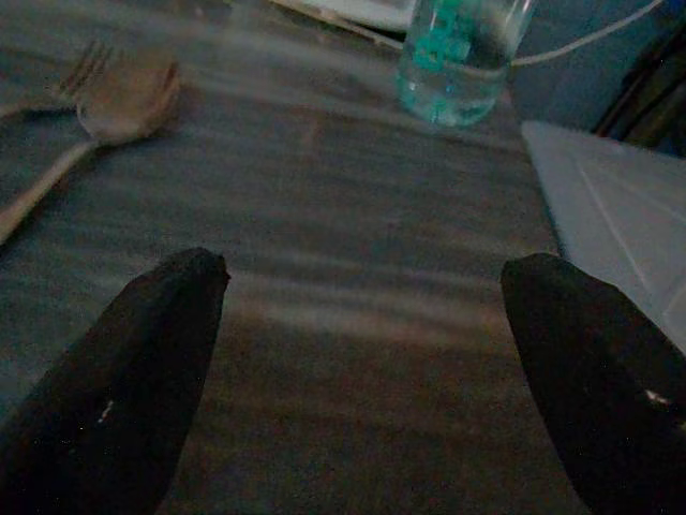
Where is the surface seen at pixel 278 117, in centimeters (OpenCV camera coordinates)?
(-3.1, -6.3, 20.5)

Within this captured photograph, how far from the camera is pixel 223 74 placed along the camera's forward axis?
0.232 meters

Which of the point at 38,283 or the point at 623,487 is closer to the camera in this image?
the point at 623,487

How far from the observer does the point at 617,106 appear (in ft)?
1.957

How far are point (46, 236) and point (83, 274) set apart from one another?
0.067ft

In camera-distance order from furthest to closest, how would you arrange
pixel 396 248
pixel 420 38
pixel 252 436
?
pixel 420 38, pixel 396 248, pixel 252 436

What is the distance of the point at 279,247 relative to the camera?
139 mm

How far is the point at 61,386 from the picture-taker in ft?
0.182

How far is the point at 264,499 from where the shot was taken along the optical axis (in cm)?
8.5

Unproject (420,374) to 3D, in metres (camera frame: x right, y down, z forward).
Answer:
(0.020, 0.033, 0.113)

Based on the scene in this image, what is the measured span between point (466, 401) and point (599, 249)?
107 mm

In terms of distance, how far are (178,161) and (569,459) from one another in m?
0.154

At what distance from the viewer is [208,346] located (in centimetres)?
8.7

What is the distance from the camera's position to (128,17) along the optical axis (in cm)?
27.4

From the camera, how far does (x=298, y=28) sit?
0.319 m

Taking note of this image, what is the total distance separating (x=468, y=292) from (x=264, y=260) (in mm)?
66

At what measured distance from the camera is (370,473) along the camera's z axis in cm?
9.3

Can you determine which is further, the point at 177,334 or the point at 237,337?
the point at 237,337

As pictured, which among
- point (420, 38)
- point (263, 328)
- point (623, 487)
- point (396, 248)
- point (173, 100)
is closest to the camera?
point (623, 487)

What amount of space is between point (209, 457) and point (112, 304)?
4.2 centimetres

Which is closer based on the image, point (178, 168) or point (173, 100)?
point (178, 168)

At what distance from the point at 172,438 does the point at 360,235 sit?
9.5 centimetres

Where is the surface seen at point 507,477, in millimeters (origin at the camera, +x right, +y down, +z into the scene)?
(37, 51, 96)
